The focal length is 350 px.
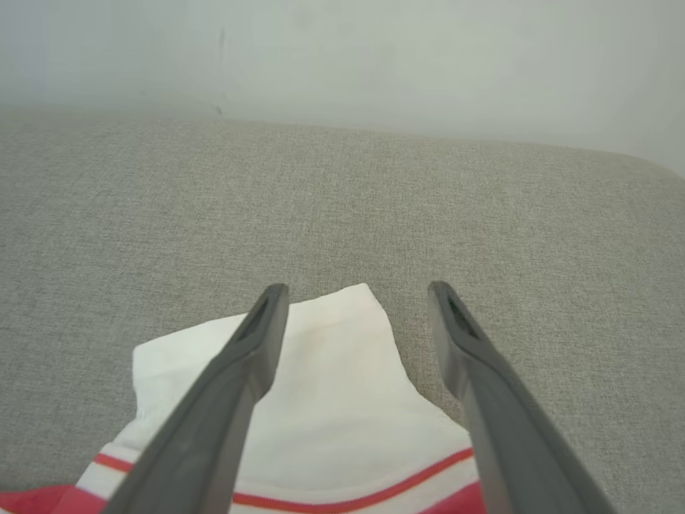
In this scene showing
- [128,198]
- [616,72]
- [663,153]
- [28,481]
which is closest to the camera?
[28,481]

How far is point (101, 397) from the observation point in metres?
0.166

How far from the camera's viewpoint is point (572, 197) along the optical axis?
248 mm

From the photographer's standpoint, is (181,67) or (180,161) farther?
(181,67)

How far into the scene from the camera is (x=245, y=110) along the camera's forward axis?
1.521 ft

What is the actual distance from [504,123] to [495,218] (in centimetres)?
26.5

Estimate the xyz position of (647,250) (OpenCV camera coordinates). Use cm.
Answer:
(20.7, -0.5, 21.9)

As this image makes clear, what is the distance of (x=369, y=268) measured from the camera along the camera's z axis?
0.204 m

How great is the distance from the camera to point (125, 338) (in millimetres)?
182

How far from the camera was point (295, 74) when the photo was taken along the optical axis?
42.2 cm

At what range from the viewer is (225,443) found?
68 millimetres

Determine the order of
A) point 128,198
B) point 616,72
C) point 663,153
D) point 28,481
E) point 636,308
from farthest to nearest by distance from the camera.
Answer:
point 663,153
point 616,72
point 128,198
point 636,308
point 28,481

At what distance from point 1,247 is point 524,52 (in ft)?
1.555

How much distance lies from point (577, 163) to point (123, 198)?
33.8 cm

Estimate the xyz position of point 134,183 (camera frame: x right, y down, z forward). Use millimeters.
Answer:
(-140, -49, 251)

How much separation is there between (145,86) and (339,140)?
31.5 cm

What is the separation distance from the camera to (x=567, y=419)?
0.155 metres

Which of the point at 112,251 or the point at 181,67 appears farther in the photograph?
the point at 181,67

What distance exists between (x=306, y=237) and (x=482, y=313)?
0.370ft

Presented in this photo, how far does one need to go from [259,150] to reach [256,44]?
20.2cm

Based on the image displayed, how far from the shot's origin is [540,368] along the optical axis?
16.9 cm

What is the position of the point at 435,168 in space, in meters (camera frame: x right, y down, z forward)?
(0.070, -0.066, 0.262)

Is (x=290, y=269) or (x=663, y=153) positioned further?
(x=663, y=153)
